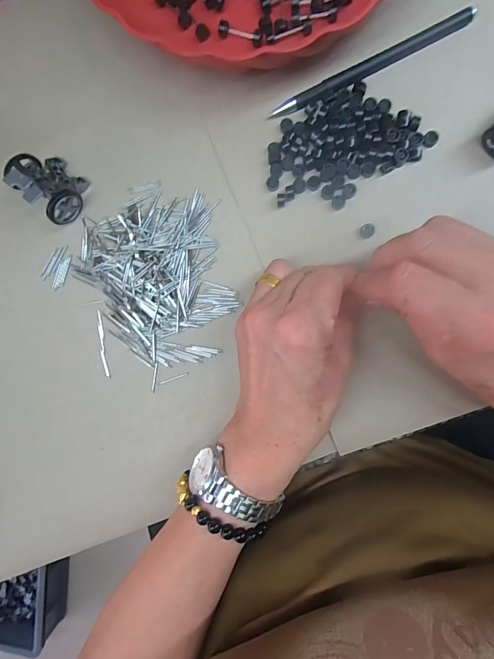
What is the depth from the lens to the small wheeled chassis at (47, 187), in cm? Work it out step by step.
Opposite edges: (12, 156), (81, 212)
Physical size across the view ≈ 6.3 cm
Size in pixels = √((81 − 12)² + (212 − 156)²) = 89 px
Focal length ≈ 360 px
Depth = focal length × physical size / size in pixels = 360 × 6.3 / 89 = 25.5 cm
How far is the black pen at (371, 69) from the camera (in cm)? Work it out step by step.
Opposite edges: (269, 117), (477, 12)
Physical size across the view ≈ 15.3 cm
Size in pixels = √((477 − 269)² + (117 − 12)²) = 233 px
Depth = focal length × physical size / size in pixels = 360 × 15.3 / 233 = 23.6 cm
